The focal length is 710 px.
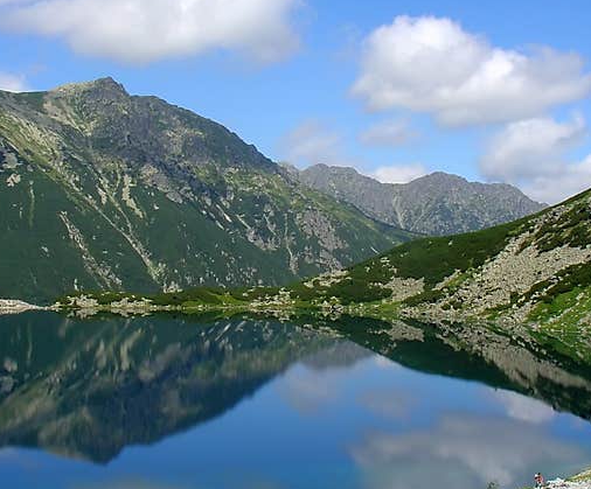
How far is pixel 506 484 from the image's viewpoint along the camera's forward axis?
2544 inches

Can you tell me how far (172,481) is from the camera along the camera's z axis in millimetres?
67213

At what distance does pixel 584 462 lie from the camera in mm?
71626

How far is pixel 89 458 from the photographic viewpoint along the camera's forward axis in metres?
77.2

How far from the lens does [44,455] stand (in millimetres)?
77722

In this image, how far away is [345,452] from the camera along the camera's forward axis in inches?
3130

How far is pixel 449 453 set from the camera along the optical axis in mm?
79219

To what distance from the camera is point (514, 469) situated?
7100cm
